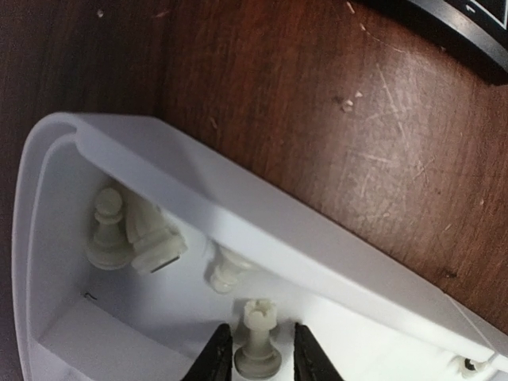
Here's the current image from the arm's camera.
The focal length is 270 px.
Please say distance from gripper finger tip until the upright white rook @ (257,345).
0.010m
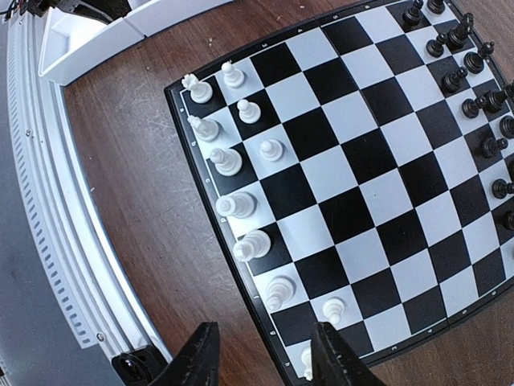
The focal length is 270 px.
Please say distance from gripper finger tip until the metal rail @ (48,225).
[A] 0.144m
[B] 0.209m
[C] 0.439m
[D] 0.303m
D
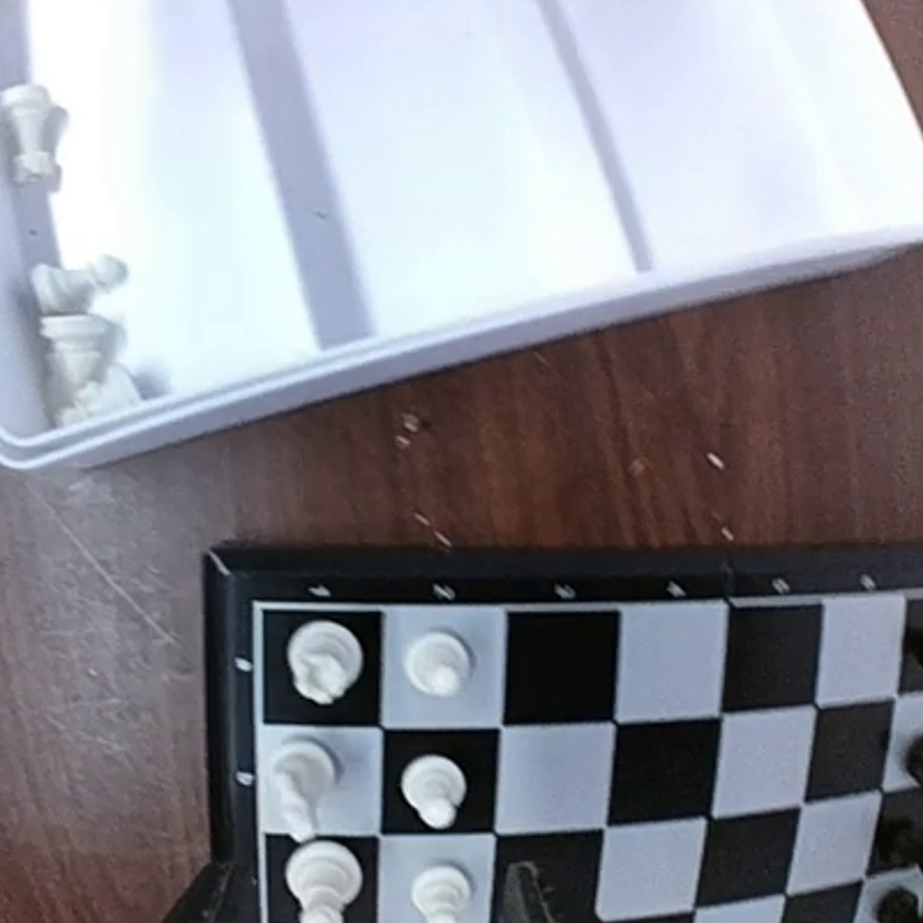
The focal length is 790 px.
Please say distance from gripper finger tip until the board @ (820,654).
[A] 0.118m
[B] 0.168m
B
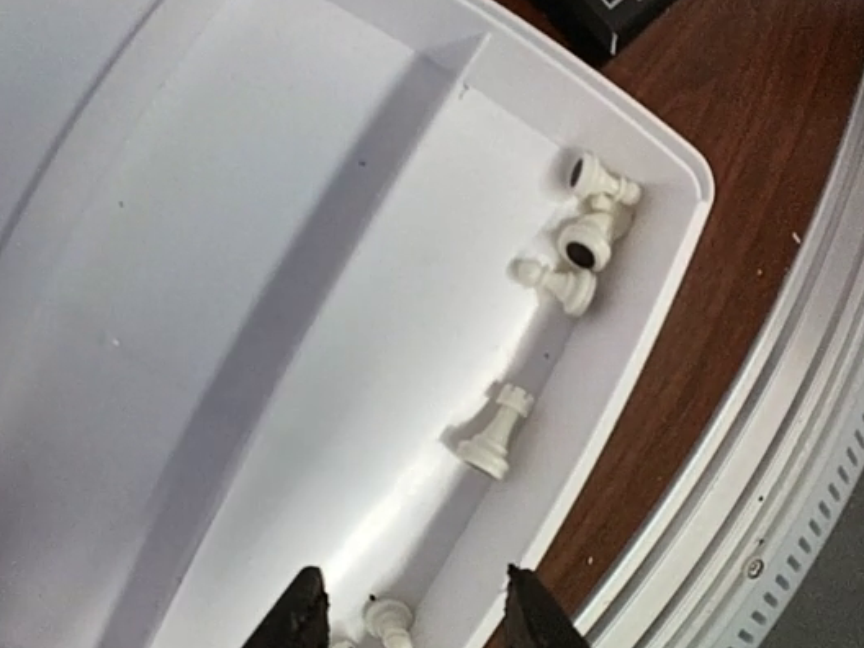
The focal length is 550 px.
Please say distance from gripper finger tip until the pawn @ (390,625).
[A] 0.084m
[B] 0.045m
A
